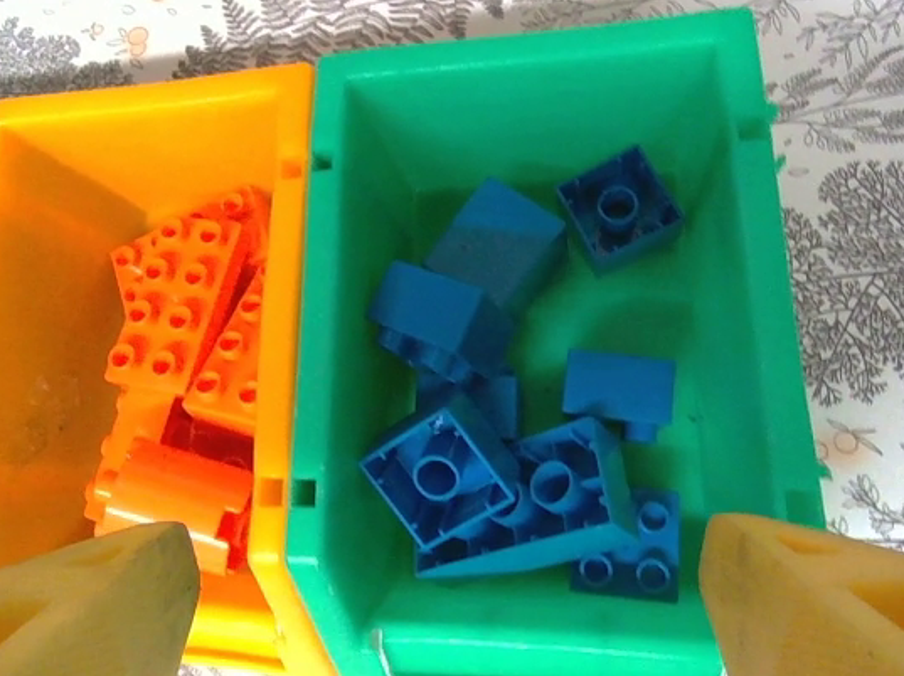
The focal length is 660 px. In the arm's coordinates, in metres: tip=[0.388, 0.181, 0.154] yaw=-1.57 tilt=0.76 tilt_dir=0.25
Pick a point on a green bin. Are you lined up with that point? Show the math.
Green bin: at (739, 232)
Spot straight below the gripper: (528, 522)
Gap right in the picture ≈ 0.059 m
Gap up in the picture ≈ 0.067 m
Picture right, in the arm's axes = (cos(yaw), sin(yaw)) = (cos(-1.57), sin(-1.57)) = (0.001, -1.000)
Picture up, in the arm's axes = (-sin(yaw), cos(yaw)) = (1.000, 0.001)
Move = gap right × picture right + gap up × picture up = 0.059 × (0.001, -1.000) + 0.067 × (1.000, 0.001) = (0.067, -0.059) m
Target = tip + move = (0.388, 0.181) + (0.067, -0.059) = (0.455, 0.122) m
Length of the move = √(0.067² + (-0.059)²) = 0.089 m
Lined up (within 0.02 m)? 0.089 ≥ 0.02, so no
